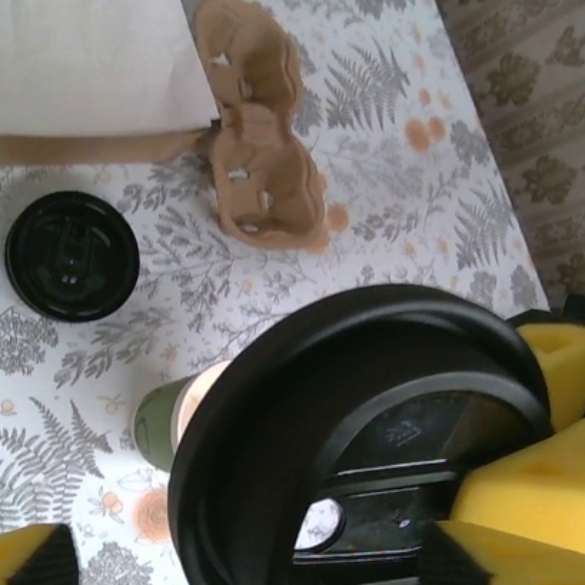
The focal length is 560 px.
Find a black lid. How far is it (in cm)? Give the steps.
Position in the image: (72, 261)
Edge pixels: (6, 256), (139, 256)
Size in the image = 139 - 6 = 133 px
True size ≈ 9.0 cm
Distance from the camera = focal length * true size / size in the image = 560 * 9.0 / 133 = 37.9 cm
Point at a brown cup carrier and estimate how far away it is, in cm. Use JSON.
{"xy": [266, 175], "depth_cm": 50.8}
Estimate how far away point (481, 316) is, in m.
0.105
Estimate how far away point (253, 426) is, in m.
0.103
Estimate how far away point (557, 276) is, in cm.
79.3
